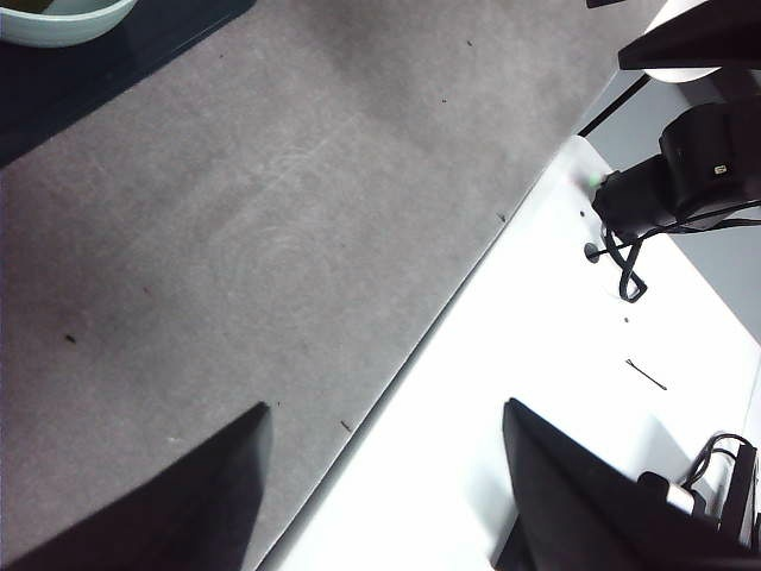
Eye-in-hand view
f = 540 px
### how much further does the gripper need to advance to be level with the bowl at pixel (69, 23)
188 millimeters

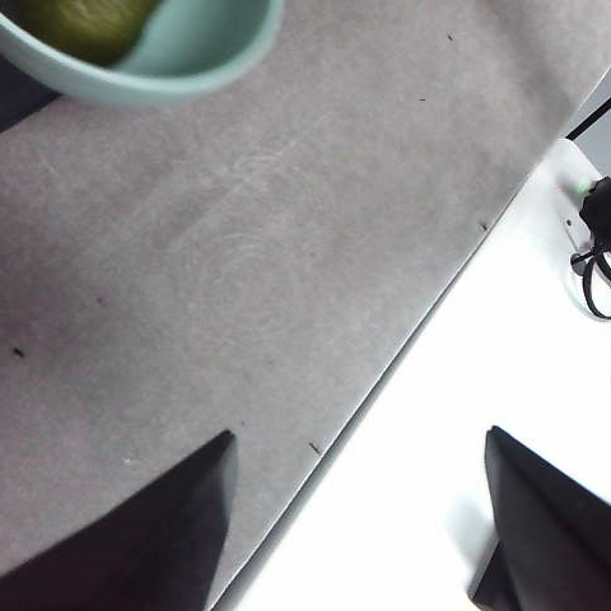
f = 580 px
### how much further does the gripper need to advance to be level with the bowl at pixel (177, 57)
205 millimeters

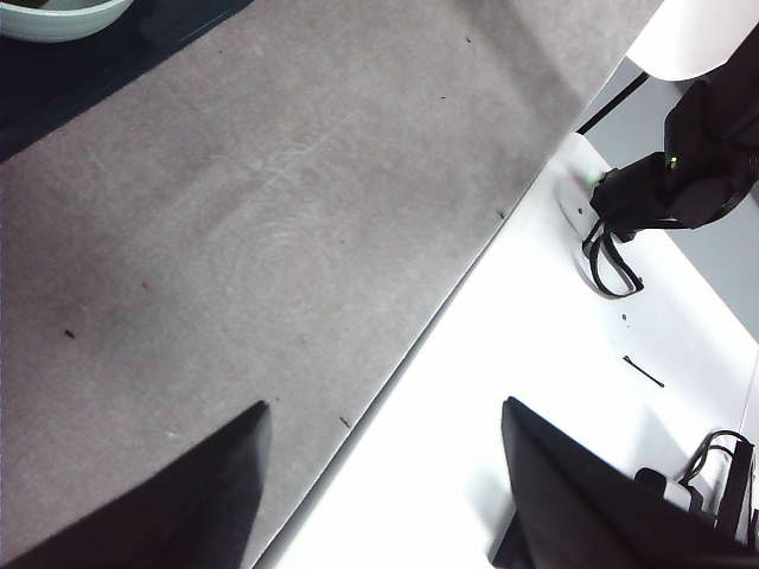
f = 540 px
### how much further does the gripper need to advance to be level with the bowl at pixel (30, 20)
179 millimeters

